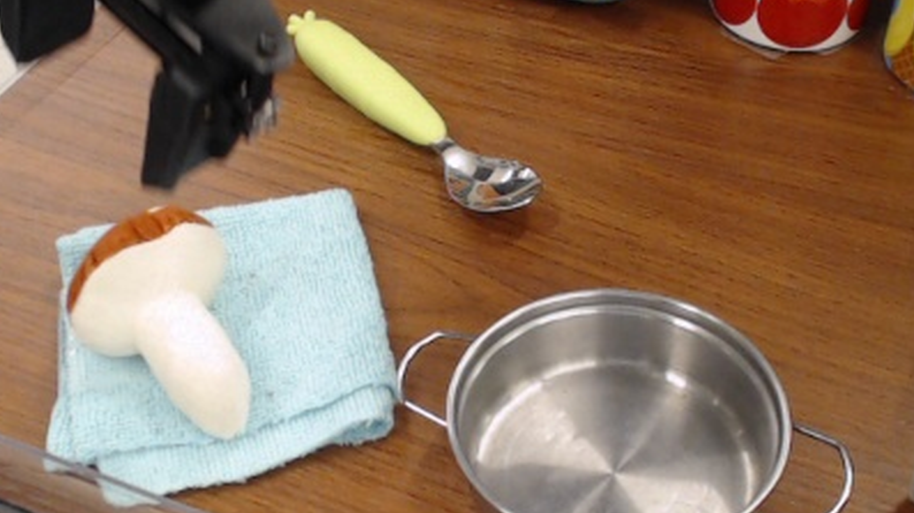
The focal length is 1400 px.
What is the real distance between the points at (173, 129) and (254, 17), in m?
0.038
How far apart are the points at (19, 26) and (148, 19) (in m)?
0.049
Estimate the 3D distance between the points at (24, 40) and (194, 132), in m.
0.070
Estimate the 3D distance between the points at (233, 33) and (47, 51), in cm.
9.0
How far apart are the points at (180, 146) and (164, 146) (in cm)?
0.8
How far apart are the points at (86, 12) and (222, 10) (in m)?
0.080
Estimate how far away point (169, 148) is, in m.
0.363
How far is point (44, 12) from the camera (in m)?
0.385
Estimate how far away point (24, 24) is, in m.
0.381
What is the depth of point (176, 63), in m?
0.349
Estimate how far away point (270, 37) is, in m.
0.339
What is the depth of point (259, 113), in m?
0.349
